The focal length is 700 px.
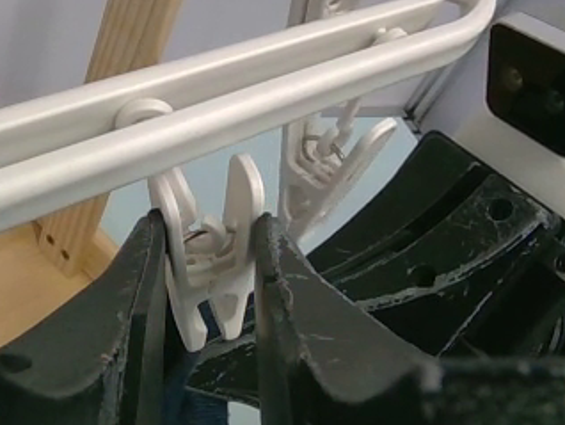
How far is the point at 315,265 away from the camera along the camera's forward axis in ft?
0.768

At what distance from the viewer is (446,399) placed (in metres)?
0.035

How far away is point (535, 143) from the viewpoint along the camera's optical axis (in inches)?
10.20

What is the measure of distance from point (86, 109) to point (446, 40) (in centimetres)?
8.1

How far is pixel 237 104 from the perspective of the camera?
117 millimetres

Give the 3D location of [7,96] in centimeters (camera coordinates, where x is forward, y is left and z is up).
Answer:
(74.6, 30.7, 12.9)

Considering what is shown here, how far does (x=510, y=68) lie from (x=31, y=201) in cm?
20.6

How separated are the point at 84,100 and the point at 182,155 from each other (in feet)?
0.060

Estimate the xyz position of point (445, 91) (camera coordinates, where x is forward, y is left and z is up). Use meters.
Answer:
(1.073, -0.246, 0.186)

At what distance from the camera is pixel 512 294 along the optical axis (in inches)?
9.52

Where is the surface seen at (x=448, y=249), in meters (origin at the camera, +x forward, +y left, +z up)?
(0.237, -0.054, -0.012)

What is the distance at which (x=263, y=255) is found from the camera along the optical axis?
0.120 m

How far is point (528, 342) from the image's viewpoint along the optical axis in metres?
0.243

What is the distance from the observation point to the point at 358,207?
0.899m

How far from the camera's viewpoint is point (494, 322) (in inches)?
9.42

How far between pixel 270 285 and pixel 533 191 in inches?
6.79

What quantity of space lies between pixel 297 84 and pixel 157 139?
3.2 cm
